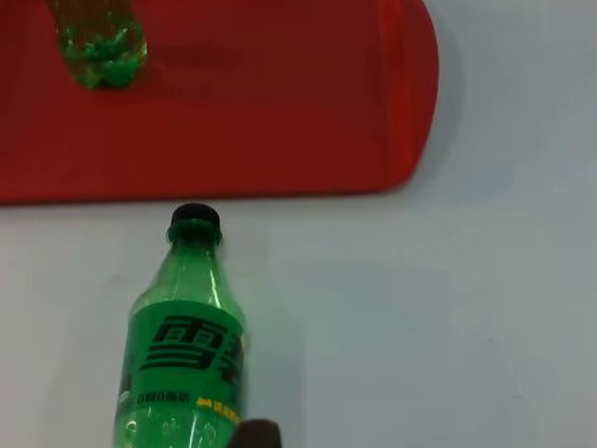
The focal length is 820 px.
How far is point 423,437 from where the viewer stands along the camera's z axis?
16.33 inches

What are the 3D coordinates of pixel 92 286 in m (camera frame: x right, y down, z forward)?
(-0.124, 0.038, 0.497)

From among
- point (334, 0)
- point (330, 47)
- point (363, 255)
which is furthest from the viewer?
point (334, 0)

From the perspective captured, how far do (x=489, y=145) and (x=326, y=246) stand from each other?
0.465 feet

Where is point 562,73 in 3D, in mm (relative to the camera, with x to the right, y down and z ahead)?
(194, -110, 606)

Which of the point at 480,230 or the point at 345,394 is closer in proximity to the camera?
the point at 345,394

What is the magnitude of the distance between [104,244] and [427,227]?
20.3cm

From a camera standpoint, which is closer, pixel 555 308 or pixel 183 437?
pixel 183 437

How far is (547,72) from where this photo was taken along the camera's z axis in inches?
23.95

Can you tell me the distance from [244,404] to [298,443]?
0.123 feet

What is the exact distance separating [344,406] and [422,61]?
0.897 ft

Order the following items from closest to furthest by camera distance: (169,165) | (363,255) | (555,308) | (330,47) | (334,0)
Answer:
(555,308) → (363,255) → (169,165) → (330,47) → (334,0)

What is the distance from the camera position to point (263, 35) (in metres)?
0.66

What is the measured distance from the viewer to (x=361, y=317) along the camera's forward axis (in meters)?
0.47

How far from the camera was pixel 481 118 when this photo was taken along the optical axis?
0.58m

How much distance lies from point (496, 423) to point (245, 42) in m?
0.37

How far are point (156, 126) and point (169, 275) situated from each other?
180mm

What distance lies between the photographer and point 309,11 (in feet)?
2.21

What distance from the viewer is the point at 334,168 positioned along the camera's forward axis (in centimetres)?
55.0

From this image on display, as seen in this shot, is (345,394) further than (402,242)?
No

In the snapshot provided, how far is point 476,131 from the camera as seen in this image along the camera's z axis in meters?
0.57

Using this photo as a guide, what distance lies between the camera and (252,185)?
0.54 m

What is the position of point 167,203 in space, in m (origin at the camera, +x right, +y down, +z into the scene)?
(-0.086, -0.014, 0.541)
